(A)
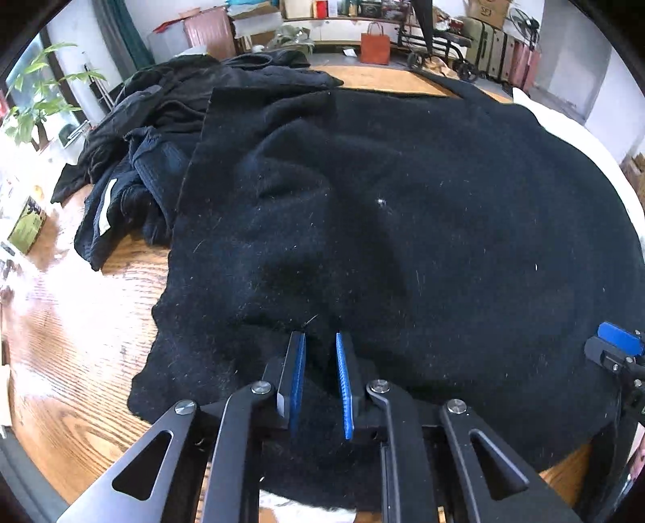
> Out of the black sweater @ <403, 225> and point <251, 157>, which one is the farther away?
Point <251, 157>, I'd say.
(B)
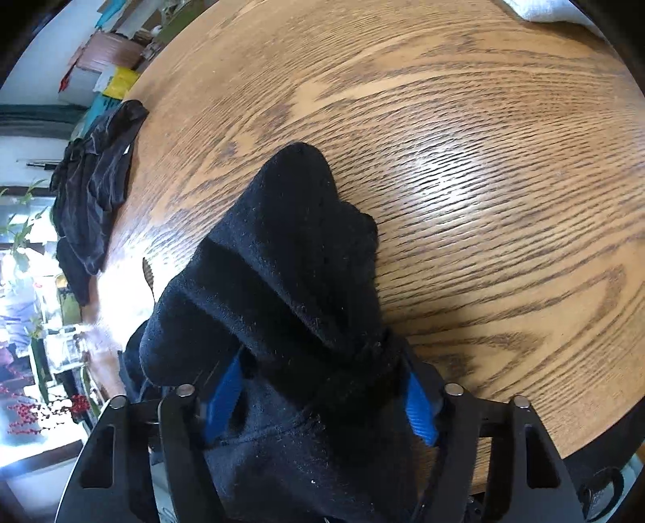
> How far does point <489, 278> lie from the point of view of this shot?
Approximately 9.8 cm.
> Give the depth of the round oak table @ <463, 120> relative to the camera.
The round oak table @ <463, 120> sits about 9.5 cm away.
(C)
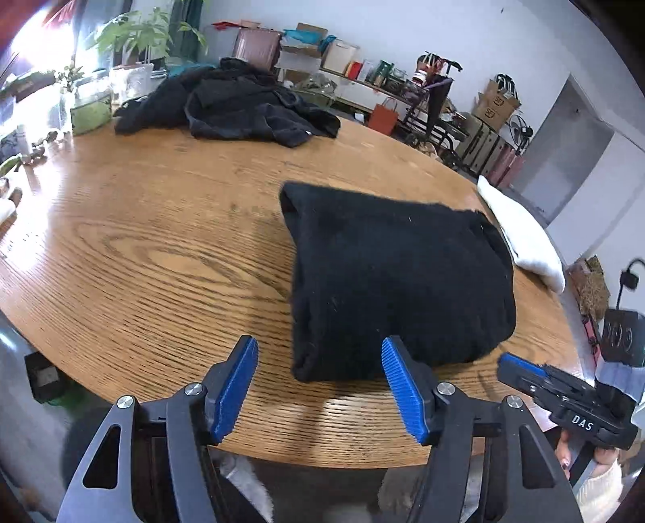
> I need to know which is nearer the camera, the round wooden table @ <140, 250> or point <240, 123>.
The nearer one is the round wooden table @ <140, 250>.
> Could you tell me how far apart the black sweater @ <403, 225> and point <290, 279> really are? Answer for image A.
Roughly 7.6 cm in a straight line.
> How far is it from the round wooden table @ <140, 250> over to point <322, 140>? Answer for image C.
~38.1 cm
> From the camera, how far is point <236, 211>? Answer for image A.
Maybe 15.5 cm.
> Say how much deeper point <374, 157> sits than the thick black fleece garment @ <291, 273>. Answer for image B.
2.3 cm more distance.
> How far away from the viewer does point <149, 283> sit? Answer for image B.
About 20.6 cm.
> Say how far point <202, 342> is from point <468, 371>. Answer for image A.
Looks like 14.3 cm.
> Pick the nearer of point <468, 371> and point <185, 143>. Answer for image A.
It looks like point <468, 371> is nearer.
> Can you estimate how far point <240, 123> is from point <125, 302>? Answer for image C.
Around 33.2 cm, point to point.
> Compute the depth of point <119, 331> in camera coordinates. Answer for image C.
About 13.5 cm from the camera.
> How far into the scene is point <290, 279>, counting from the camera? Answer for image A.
Close to 12.7 cm.
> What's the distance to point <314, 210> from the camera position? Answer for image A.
14.2 cm from the camera.
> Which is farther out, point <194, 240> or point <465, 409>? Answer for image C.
Point <194, 240>, I'd say.
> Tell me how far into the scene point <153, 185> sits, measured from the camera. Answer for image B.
Around 20.0 cm.
